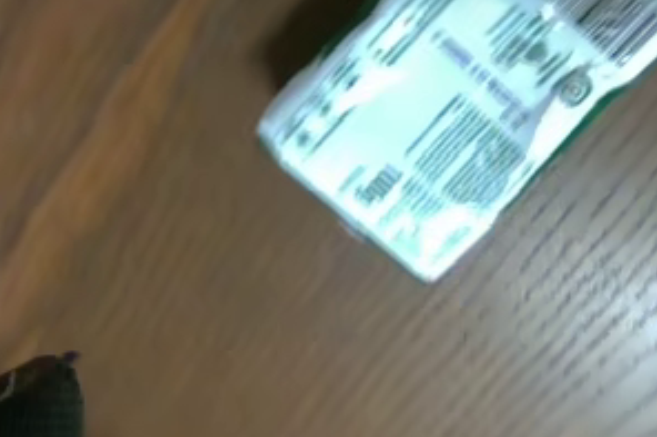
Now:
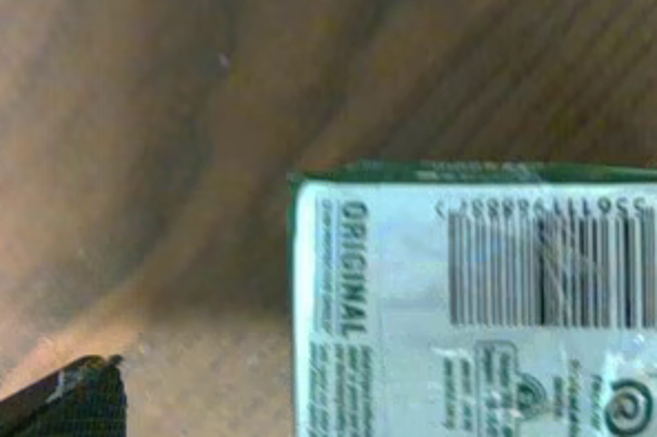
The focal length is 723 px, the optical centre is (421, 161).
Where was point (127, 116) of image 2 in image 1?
out of view
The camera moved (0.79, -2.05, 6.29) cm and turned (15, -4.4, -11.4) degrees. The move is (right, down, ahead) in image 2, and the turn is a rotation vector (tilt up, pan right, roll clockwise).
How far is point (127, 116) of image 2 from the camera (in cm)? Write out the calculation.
In image 1: out of view, so can't triangulate
Estimated depth ≈ 13.1 cm
